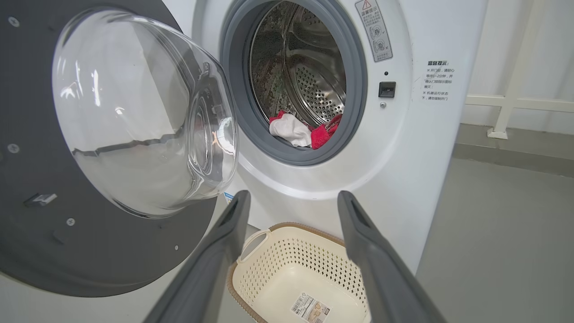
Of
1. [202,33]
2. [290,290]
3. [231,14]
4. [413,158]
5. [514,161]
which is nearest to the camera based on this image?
[413,158]

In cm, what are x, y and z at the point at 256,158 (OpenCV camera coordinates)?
(-7.8, -5.7, 58.6)

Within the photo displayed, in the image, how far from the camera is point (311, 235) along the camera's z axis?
0.559 meters

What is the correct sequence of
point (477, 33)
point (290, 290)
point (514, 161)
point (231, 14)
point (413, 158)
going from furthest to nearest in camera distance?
point (514, 161) → point (290, 290) → point (231, 14) → point (413, 158) → point (477, 33)

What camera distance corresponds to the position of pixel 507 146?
0.897 m

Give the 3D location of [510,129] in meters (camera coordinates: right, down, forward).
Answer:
(1.093, -0.245, 1.017)

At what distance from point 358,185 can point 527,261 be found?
21.78 inches

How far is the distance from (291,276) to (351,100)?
48.3cm

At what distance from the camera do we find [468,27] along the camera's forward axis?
22.3cm

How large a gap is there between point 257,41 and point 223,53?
96 millimetres

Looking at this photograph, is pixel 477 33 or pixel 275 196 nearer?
pixel 477 33

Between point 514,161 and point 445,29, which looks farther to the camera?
point 514,161

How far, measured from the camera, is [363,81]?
33.4 cm

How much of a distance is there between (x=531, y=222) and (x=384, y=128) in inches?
27.68

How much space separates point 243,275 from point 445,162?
18.14 inches

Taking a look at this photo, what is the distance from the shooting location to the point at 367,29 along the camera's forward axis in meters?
0.295

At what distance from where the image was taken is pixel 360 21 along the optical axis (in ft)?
0.966

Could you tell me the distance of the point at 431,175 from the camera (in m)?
0.324

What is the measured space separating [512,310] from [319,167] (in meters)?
0.536

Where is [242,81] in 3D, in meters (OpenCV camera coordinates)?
(-0.105, -0.241, 0.538)

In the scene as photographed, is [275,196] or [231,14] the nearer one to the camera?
[231,14]

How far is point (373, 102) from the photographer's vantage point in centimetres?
34.0

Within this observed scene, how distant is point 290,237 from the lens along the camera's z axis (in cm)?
59.5
